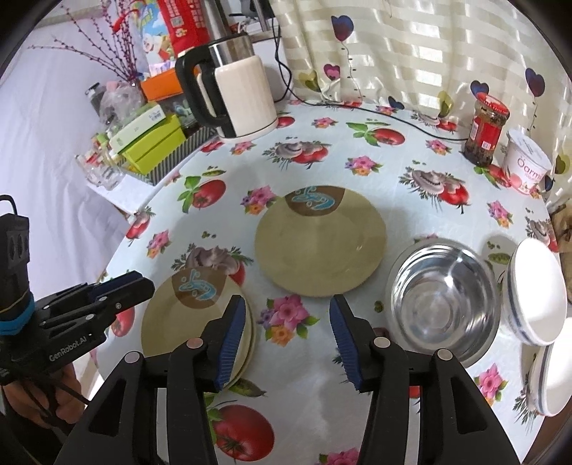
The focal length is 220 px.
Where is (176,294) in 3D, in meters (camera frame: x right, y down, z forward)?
(-0.133, 0.063, 0.240)

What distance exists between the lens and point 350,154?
13.21 inches

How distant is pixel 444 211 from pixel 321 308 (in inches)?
8.34

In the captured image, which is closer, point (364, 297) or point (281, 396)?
point (281, 396)

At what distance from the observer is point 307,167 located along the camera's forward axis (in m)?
0.335

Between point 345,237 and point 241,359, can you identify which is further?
point 345,237

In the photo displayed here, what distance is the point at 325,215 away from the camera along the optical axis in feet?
0.866

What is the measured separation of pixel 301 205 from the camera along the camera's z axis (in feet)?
0.905

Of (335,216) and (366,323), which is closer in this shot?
(366,323)

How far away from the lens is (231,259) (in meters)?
0.268

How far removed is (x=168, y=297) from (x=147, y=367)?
0.200 m

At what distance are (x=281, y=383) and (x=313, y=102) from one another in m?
0.599

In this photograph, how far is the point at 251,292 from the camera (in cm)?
23.9

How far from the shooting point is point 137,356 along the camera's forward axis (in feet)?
0.207

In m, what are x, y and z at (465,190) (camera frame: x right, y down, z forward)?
(0.280, -0.082, 0.250)

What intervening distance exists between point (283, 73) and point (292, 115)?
13.0cm

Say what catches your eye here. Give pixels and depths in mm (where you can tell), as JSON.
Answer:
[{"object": "single matching plate", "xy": [321, 243], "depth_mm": 247}, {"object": "white electric kettle", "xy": [243, 93], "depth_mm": 348}, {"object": "red-lidded jar", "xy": [486, 129]}, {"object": "steel bowl", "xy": [443, 297], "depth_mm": 184}, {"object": "yogurt tub", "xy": [528, 165]}]

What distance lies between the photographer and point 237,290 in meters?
0.222
